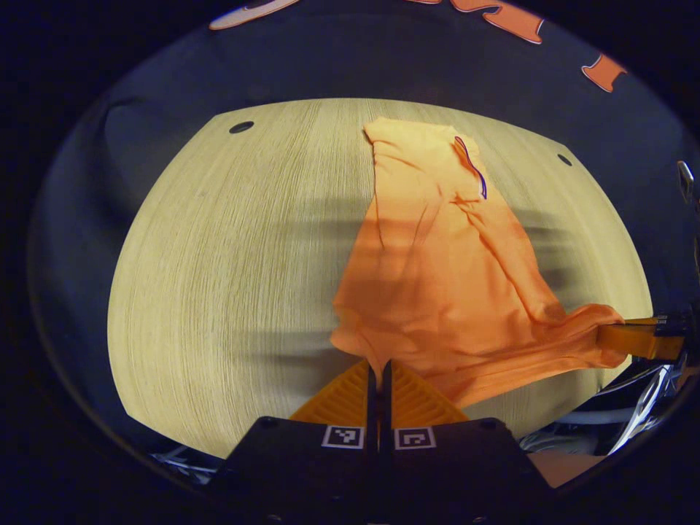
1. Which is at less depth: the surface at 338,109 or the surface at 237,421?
The surface at 237,421.
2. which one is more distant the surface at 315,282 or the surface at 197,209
The surface at 197,209.
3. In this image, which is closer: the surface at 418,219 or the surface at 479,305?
The surface at 479,305.
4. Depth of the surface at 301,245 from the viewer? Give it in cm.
Around 25.3 cm.
